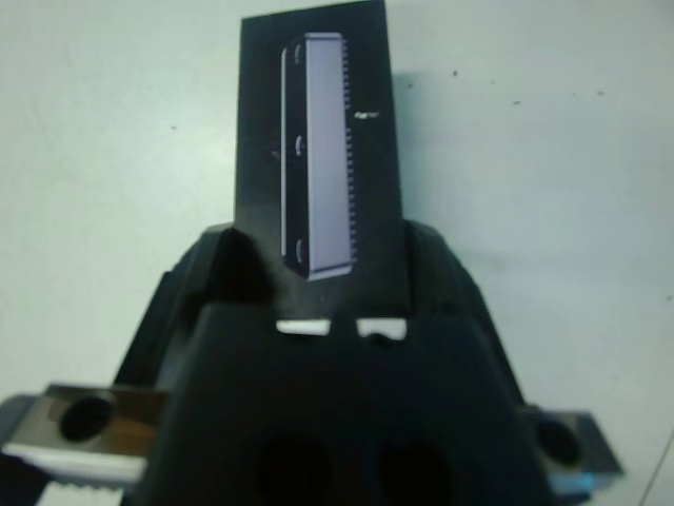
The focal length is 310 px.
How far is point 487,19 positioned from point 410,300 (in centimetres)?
13.9

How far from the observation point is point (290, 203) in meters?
0.102

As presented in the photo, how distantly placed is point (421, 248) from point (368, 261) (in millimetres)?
17

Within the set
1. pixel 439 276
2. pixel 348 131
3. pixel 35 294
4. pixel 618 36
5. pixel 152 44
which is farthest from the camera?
pixel 35 294

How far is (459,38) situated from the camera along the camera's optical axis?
14.3 cm

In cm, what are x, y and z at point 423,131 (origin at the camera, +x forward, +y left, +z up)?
(14.9, -5.1, 5.9)

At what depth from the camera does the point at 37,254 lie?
0.643 feet

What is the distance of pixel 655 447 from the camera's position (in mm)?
144

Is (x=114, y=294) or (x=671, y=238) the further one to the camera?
(x=114, y=294)

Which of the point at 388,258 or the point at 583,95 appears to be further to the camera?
the point at 583,95

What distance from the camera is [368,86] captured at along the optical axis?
105 mm

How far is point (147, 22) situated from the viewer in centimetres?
16.8

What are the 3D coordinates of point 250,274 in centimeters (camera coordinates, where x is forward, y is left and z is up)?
(10.1, 2.2, -0.7)

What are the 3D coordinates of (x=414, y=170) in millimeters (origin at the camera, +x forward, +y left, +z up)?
(152, -47, 41)

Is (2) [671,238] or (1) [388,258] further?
(2) [671,238]

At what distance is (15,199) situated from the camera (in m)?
0.195

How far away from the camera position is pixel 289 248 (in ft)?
0.328

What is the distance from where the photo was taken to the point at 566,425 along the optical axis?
5.1cm

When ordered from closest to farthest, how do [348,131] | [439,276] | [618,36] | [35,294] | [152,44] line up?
[439,276]
[348,131]
[618,36]
[152,44]
[35,294]

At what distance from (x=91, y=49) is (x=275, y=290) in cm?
19.0

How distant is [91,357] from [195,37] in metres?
0.200

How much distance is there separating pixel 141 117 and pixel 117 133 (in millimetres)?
18
